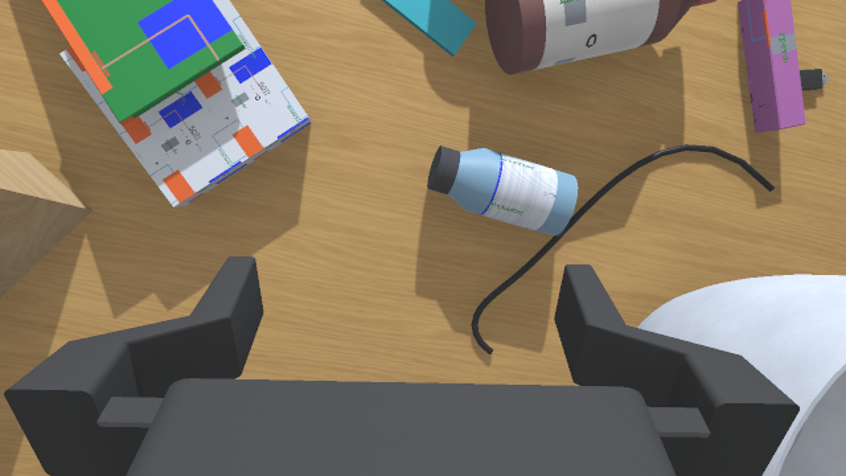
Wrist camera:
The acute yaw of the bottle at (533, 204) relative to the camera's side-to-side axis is 16 deg.
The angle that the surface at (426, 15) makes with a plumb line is 90 deg.
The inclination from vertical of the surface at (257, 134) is 90 deg.
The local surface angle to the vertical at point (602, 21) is 57 deg.
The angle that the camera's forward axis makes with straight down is 10 deg.
